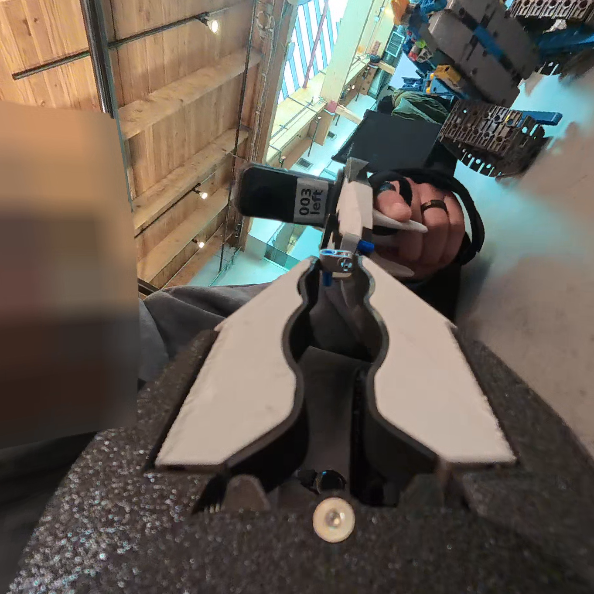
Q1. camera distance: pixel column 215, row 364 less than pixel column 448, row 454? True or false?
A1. False

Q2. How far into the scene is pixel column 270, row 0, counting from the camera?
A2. 14.6 ft

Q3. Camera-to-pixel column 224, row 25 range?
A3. 14.5 ft

